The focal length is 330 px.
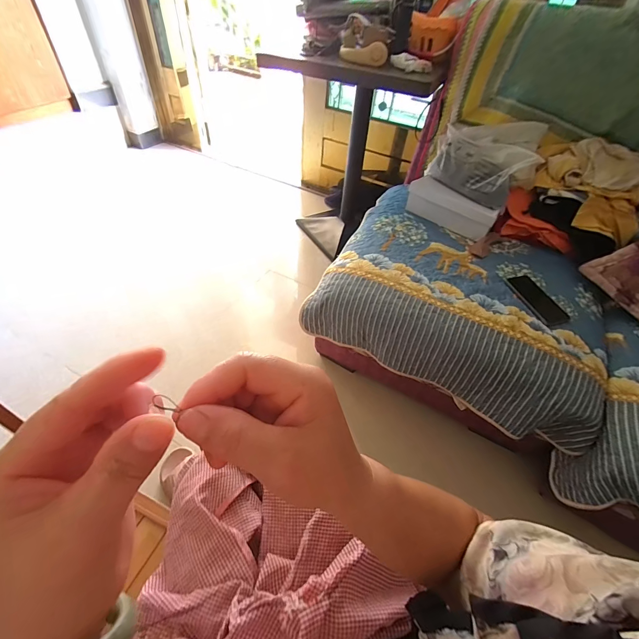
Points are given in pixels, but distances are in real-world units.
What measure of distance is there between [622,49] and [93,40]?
7.640ft

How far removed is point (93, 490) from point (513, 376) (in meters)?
0.815

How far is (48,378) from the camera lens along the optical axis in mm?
974

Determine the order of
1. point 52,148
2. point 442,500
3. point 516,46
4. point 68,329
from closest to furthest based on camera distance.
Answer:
point 442,500 < point 516,46 < point 68,329 < point 52,148

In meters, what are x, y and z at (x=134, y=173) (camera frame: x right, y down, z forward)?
(-1.176, -0.927, 2.076)

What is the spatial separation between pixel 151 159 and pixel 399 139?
5.257ft

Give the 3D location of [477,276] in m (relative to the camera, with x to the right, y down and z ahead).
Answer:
(0.431, -0.118, 0.890)

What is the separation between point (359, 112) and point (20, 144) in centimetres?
173.2

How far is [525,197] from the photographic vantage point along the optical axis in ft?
3.174

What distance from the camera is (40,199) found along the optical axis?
1.741 m

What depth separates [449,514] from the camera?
27.8 centimetres

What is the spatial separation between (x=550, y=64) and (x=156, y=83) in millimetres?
2112

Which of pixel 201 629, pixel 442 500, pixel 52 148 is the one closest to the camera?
pixel 442 500

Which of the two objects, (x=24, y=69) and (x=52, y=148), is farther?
(x=52, y=148)

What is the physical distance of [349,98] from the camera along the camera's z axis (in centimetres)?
154.2

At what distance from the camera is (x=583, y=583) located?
0.200m

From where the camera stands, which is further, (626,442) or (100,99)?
(100,99)

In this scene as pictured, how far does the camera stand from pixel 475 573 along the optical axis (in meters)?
0.255

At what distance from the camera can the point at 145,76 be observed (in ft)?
6.457

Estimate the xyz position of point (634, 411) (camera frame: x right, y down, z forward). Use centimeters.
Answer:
(67.1, 19.5, 69.5)

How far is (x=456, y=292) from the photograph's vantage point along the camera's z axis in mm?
835

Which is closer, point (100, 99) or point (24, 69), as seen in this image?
point (24, 69)

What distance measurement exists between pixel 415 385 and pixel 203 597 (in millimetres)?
820
